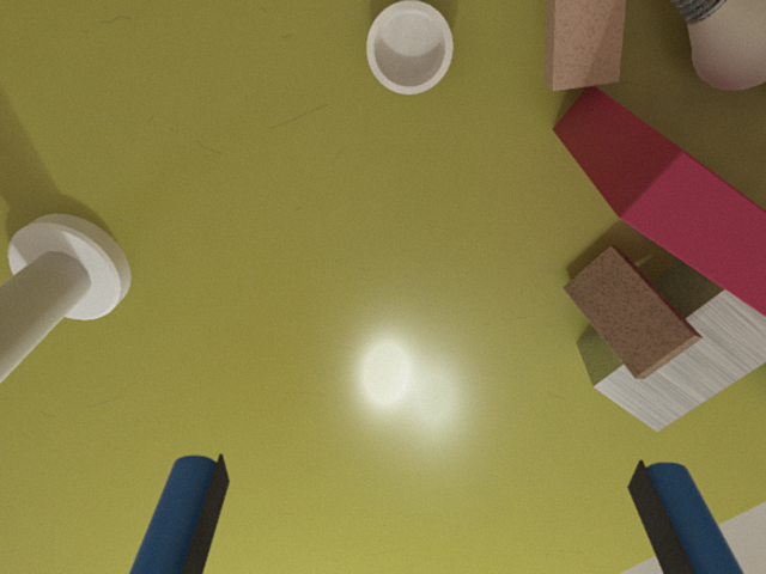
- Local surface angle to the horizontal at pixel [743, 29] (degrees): 29
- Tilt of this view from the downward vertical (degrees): 32
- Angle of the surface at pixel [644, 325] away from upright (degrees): 36
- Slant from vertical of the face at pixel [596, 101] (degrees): 0
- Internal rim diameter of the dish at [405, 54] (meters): 0.043
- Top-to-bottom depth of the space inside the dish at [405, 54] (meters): 0.013
